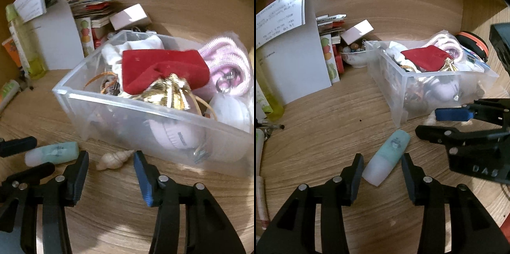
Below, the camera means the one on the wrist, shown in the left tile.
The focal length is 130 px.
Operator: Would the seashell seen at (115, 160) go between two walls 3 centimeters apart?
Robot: yes
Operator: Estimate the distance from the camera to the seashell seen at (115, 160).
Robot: 12 centimeters
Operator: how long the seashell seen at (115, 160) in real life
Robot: 3 centimeters
